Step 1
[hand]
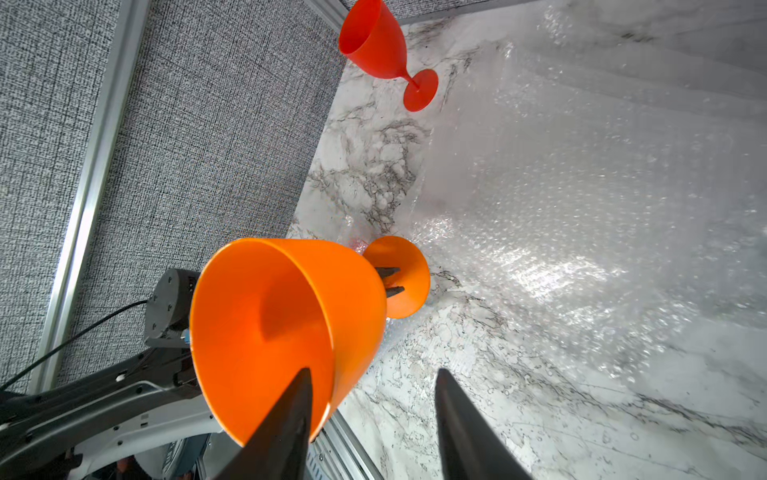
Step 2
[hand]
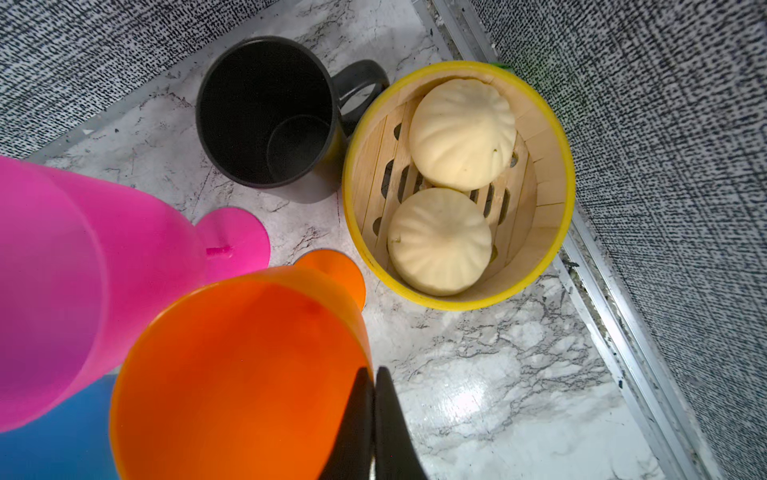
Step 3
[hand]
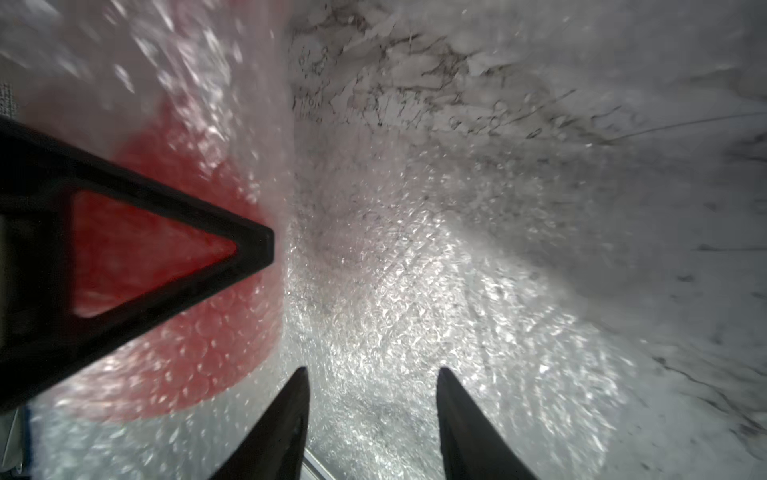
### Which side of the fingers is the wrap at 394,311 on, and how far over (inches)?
Right 0.5 inches

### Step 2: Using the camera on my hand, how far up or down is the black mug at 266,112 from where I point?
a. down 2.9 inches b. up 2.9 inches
b

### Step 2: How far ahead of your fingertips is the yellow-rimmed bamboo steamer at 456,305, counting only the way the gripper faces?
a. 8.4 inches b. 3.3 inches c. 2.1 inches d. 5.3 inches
b

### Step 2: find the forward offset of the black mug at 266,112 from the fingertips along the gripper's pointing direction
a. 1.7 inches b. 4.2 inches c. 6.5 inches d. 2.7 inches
c

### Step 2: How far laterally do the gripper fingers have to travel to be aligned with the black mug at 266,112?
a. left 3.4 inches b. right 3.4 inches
a

